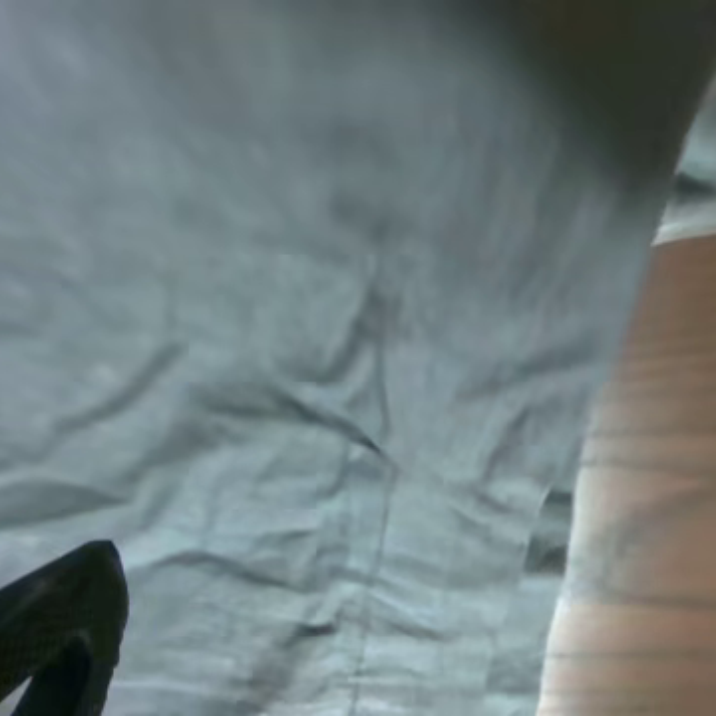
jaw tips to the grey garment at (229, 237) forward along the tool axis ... 3.7 inches
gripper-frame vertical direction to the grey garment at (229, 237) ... up
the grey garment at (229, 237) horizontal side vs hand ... left
